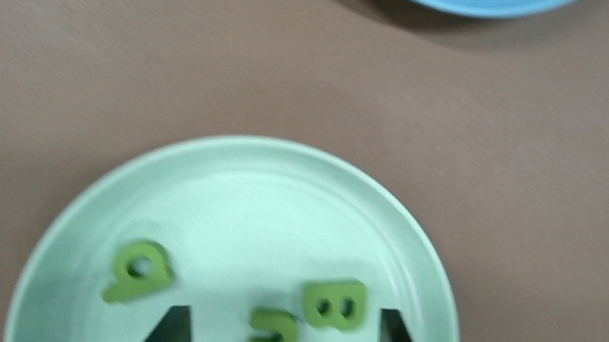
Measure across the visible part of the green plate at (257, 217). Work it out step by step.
Actual size: about 18.4 cm
Edges: (18, 284), (448, 284)
Size in pixels = 448 - 18 = 430 px
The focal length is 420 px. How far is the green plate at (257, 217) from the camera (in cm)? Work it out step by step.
Distance = focal length * actual size / size in pixels = 420 * 18.4 / 430 = 18.0 cm
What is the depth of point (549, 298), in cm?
22.5
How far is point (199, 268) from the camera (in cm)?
19.8
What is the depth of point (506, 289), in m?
0.222
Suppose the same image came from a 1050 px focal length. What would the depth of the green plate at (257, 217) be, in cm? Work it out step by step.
Distance = focal length * actual size / size in pixels = 1050 * 18.4 / 430 = 44.9 cm
